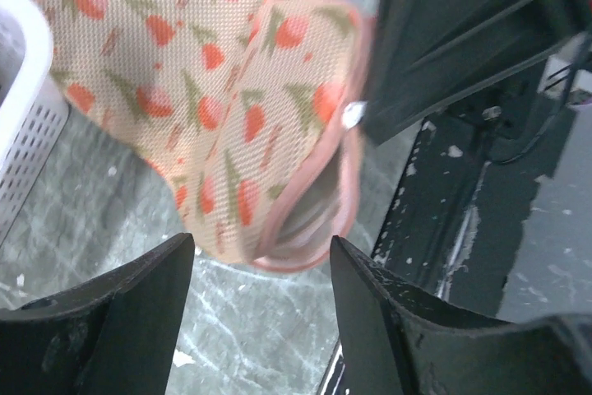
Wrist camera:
Tell me how much farther the gripper must advance to line up with the laundry bag seen at (249, 123).
1: 9.5 inches
2: 1.7 inches
3: 5.3 inches
4: 3.0 inches
Answer: 4
how far left or right do the fingers have to go to be in line with the laundry bag seen at (249, 123)
(in inches)
Answer: 0.4 inches left
